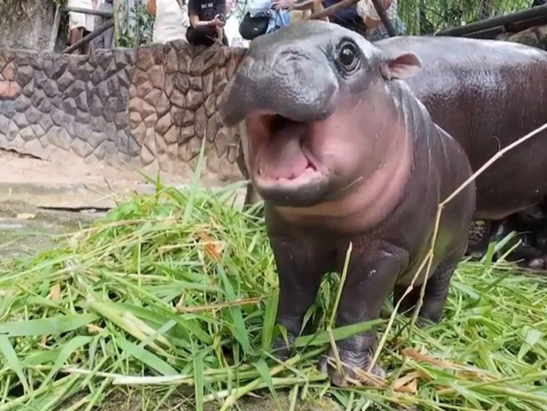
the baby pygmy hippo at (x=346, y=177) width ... 23.8 cm
